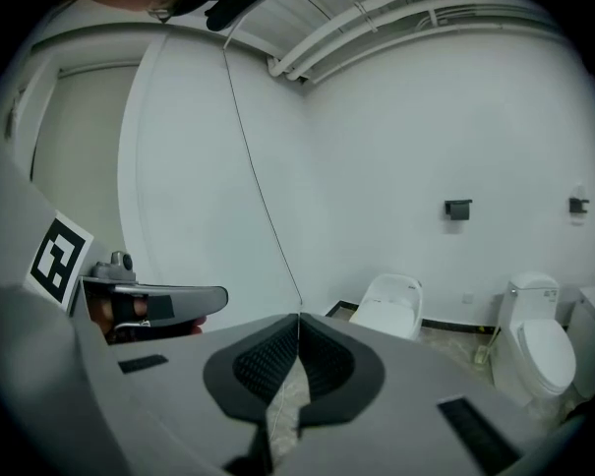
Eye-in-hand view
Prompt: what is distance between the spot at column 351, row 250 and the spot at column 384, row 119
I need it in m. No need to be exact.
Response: ~1.21 m.

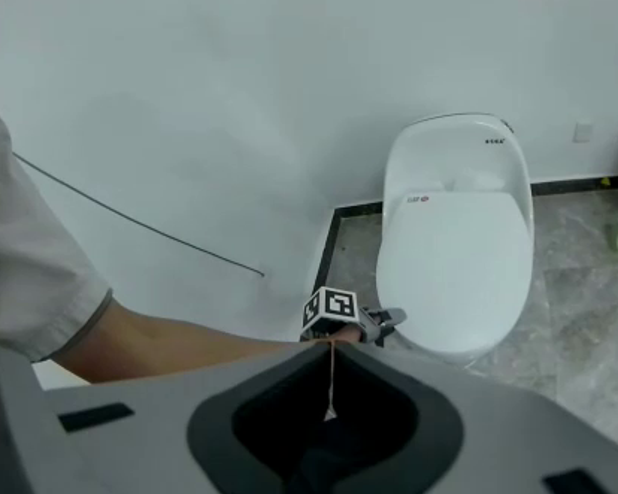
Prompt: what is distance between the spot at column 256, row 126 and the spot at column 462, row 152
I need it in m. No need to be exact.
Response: ~0.76 m.

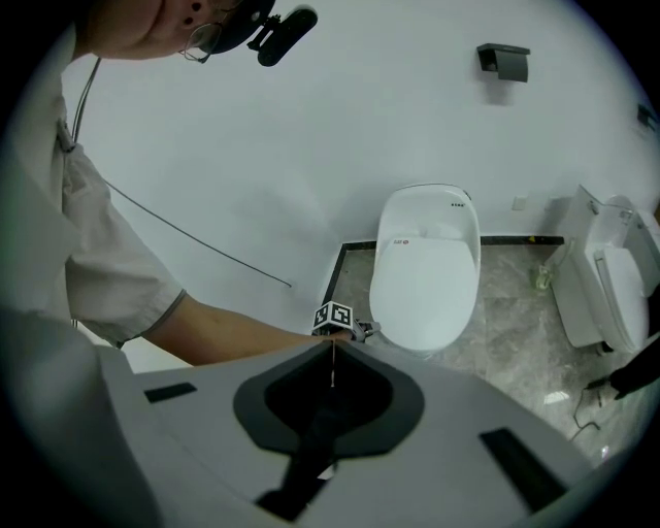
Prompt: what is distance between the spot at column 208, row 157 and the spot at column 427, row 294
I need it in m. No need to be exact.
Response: ~0.98 m.

